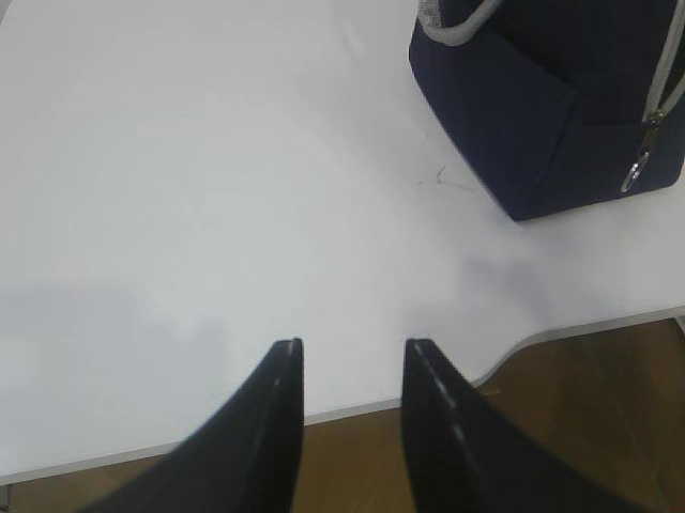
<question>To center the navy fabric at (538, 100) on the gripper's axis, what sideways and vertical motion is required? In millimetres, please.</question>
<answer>116 mm to the right and 39 mm up.</answer>
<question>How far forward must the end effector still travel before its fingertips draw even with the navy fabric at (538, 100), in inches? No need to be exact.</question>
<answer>9 in.</answer>
